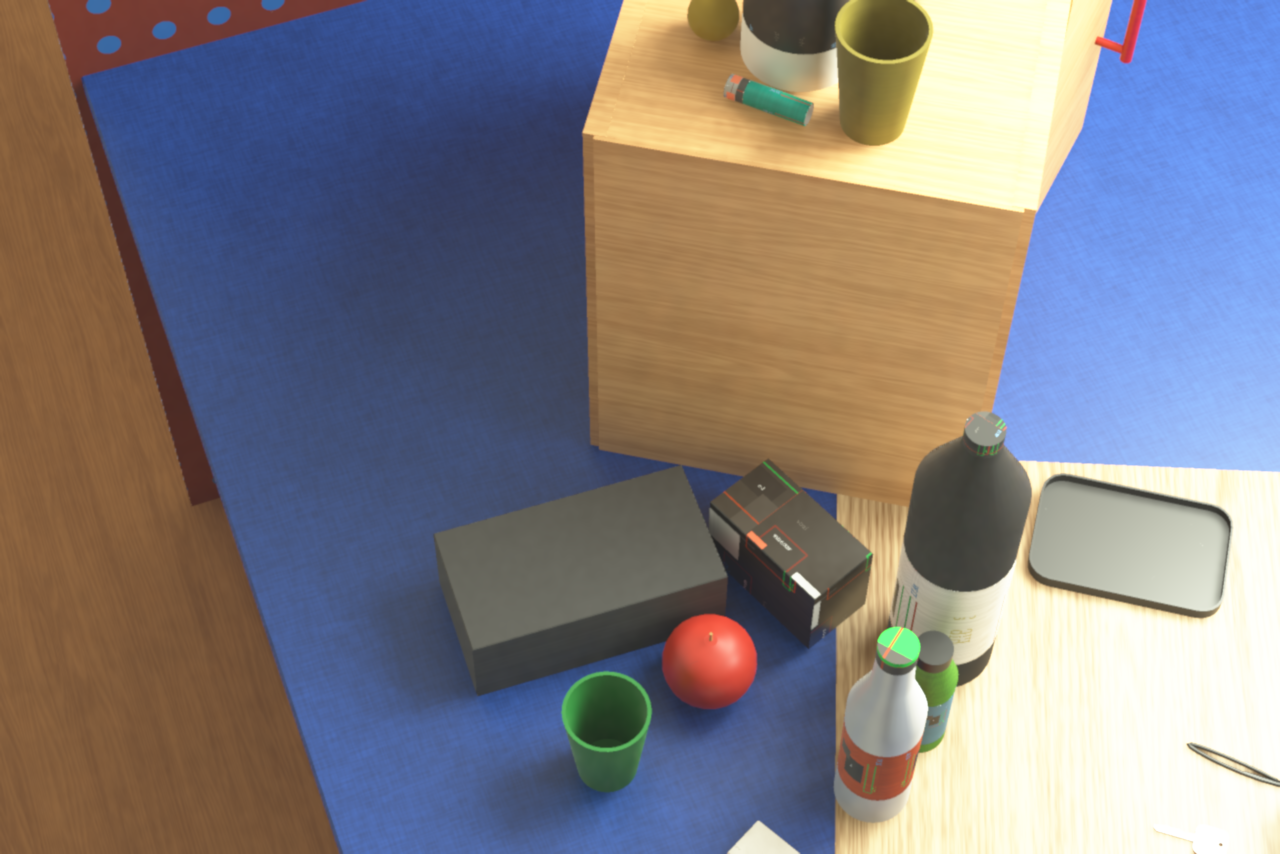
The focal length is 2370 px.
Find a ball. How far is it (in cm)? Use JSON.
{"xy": [713, 18], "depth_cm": 175.4}
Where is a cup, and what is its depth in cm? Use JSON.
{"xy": [606, 724], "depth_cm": 188.8}
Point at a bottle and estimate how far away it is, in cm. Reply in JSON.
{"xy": [962, 542], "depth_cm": 174.8}
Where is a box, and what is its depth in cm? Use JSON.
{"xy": [789, 553], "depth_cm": 191.0}
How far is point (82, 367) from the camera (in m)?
3.07
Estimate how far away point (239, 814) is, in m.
2.71
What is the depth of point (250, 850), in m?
2.69
